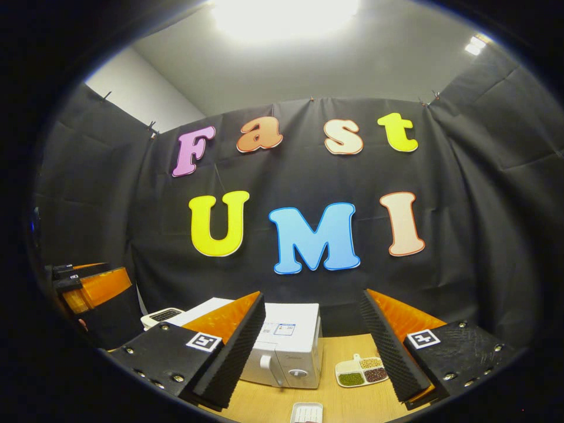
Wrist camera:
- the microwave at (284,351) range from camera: 283 millimeters.
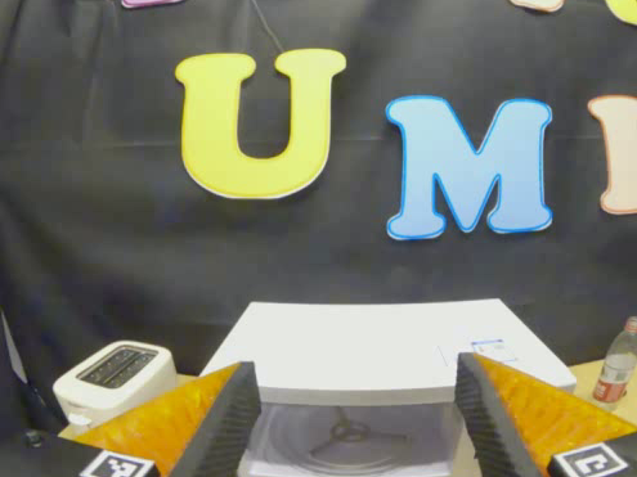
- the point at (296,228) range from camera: 790 millimeters.
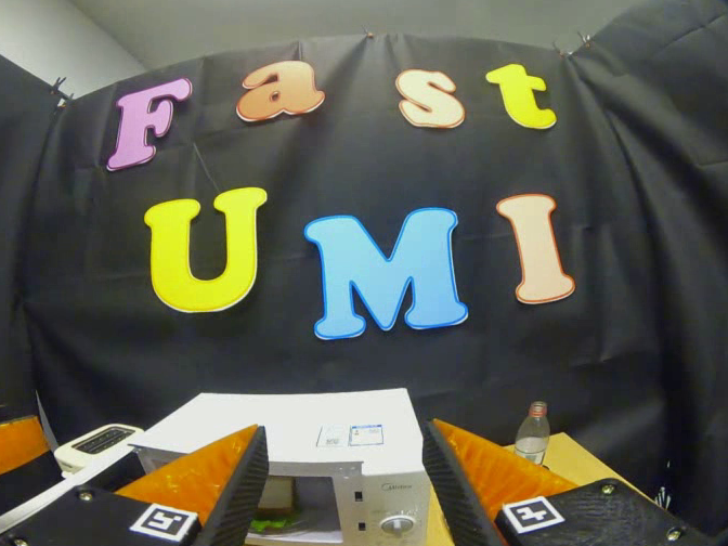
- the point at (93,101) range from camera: 697 millimeters.
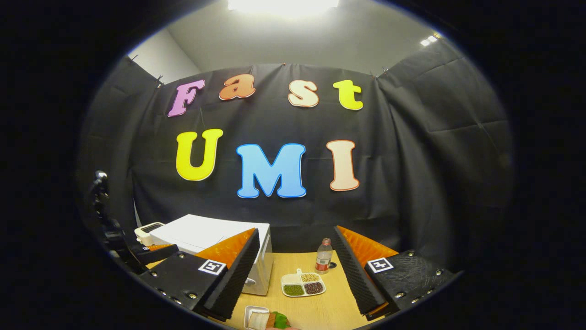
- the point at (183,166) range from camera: 627 millimeters.
